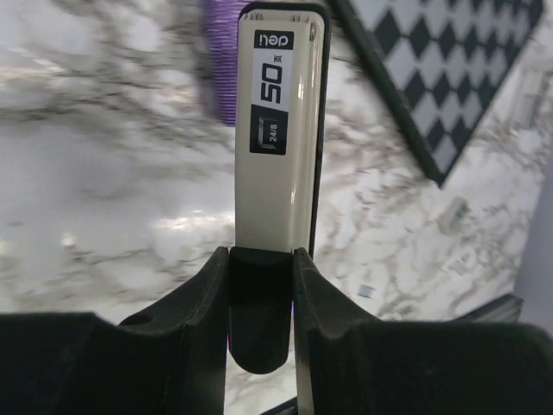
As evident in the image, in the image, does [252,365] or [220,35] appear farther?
[220,35]

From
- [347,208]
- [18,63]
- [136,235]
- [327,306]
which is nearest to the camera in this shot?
[327,306]

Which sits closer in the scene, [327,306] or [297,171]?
[327,306]

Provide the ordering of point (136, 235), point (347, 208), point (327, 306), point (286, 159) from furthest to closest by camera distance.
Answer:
point (347, 208) → point (136, 235) → point (286, 159) → point (327, 306)

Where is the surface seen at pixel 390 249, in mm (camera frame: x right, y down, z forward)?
(144, 49, 437)

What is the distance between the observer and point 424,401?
29mm

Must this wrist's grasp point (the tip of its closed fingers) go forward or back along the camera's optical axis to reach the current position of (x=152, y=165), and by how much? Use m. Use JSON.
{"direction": "forward", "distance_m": 0.089}

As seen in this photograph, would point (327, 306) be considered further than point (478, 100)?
No

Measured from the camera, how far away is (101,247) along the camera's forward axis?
9.12 inches

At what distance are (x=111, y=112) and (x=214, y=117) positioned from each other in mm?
72

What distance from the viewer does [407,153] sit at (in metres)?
0.406

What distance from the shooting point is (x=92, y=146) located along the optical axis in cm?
21.3

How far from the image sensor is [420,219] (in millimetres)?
462

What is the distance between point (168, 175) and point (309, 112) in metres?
0.159

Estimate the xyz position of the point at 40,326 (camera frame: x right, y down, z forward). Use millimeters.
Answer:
(-24, 11, 33)

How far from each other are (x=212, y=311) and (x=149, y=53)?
7.68 inches

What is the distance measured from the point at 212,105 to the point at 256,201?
0.153 m

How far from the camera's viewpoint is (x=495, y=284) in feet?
2.294

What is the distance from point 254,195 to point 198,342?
0.063 metres

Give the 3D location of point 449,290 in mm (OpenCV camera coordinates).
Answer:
(293, 134, 577)

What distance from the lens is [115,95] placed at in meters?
0.213

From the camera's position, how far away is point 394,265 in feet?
1.490

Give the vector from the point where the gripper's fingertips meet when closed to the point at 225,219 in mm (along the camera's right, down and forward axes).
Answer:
(-38, -12, 134)

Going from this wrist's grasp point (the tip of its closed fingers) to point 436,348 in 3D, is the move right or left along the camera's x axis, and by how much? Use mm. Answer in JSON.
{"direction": "right", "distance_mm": 21}

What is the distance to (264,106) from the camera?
4.54 inches

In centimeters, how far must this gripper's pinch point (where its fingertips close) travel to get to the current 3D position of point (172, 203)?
13.0

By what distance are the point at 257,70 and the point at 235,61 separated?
0.394ft
